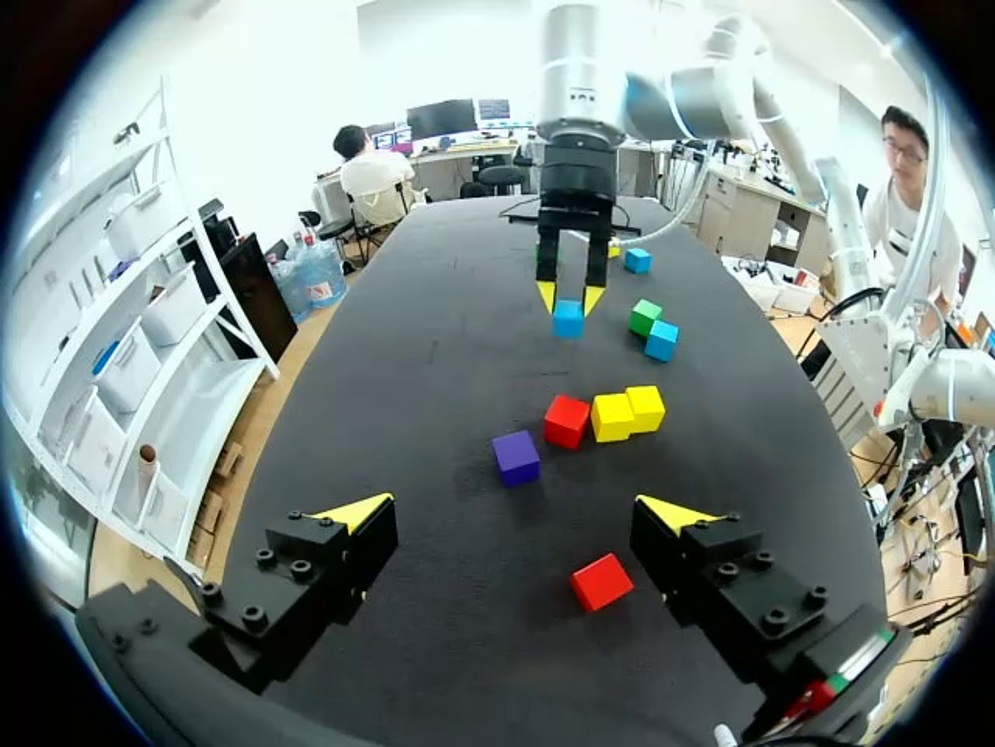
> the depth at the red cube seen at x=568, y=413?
10.7 in
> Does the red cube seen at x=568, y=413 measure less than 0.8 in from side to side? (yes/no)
no
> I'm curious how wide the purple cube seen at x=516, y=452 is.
1.2 in
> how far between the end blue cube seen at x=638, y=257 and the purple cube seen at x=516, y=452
14.8 in
